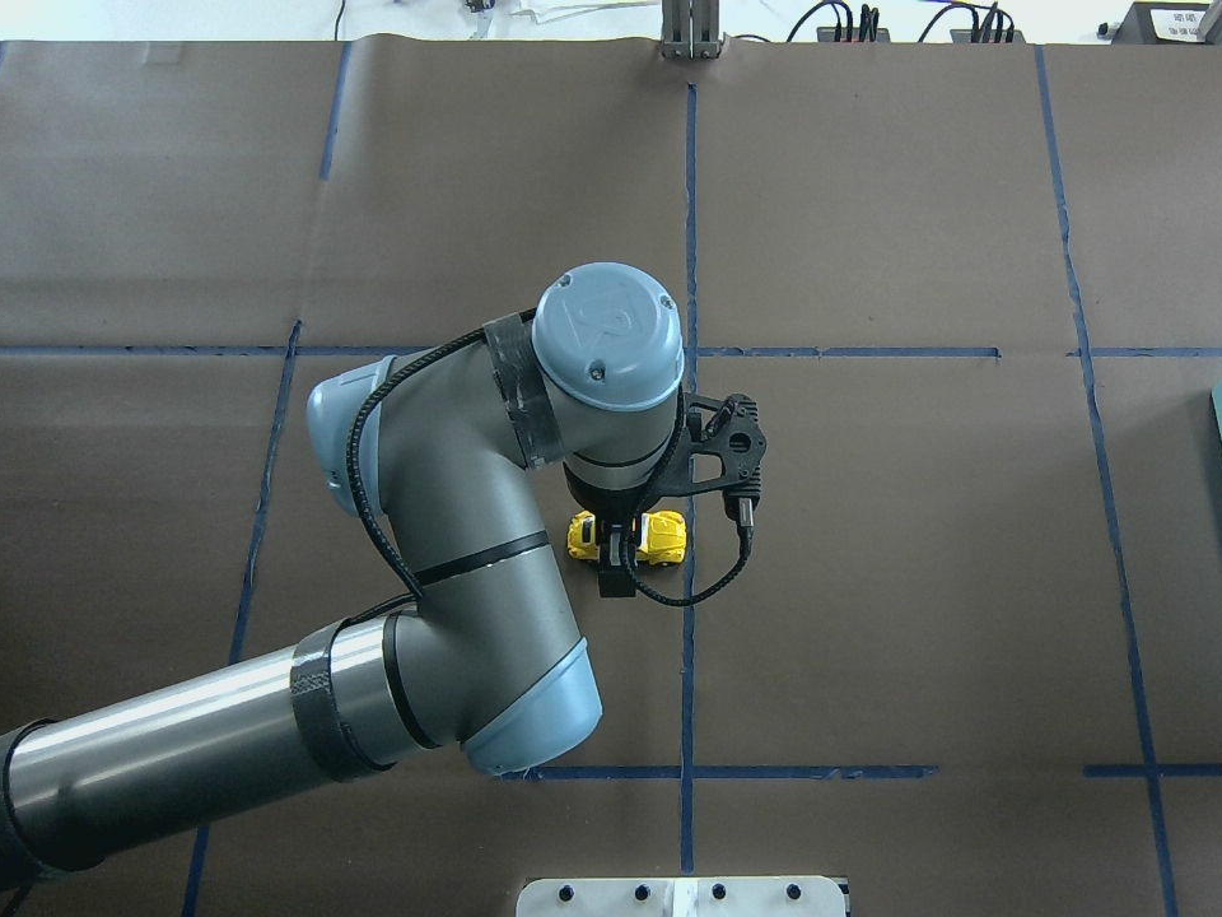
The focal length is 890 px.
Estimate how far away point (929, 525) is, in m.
0.834
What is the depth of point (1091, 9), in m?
1.206
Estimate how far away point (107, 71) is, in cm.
102.1
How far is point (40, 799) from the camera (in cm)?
43.4
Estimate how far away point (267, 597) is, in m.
0.803
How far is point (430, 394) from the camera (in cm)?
44.5
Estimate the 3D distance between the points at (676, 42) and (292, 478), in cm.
62.5
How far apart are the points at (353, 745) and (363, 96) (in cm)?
81.4
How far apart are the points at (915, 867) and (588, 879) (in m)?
0.267
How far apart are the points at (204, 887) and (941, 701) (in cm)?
62.9
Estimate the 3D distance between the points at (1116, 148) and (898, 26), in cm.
36.6
